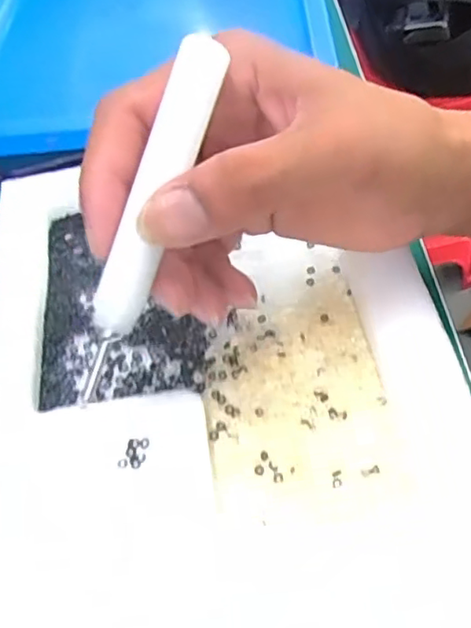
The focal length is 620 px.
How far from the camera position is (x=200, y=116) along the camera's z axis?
19.3 cm

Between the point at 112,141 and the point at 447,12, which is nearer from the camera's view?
the point at 112,141

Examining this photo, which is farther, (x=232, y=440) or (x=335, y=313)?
(x=335, y=313)

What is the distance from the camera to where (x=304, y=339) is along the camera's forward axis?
0.260 metres

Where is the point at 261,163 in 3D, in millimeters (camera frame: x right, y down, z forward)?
(8, -43, 177)

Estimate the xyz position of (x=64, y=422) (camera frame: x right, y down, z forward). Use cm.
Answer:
(-6.3, 4.0, 23.4)

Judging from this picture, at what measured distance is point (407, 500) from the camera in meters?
0.217

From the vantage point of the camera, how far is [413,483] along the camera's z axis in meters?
0.220

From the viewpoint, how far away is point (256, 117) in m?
0.208

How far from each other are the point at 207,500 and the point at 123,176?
0.368 feet

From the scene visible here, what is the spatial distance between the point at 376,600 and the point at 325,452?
54 millimetres

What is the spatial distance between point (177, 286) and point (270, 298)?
8.4 centimetres

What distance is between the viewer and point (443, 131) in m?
0.211

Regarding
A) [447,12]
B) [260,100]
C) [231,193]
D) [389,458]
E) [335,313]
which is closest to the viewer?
[231,193]

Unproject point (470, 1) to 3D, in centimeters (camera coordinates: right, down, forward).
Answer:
(26.2, -34.9, 67.6)

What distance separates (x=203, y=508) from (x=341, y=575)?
0.169 ft

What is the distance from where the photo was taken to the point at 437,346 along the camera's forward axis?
23.9 cm

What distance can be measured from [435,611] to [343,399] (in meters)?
0.081

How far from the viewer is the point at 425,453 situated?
225mm

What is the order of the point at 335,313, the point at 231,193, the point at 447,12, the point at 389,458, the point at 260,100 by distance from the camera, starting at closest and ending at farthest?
the point at 231,193 → the point at 260,100 → the point at 389,458 → the point at 335,313 → the point at 447,12

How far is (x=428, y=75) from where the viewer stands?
73.8 cm

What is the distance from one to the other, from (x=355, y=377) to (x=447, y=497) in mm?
58

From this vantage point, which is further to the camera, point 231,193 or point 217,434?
point 217,434
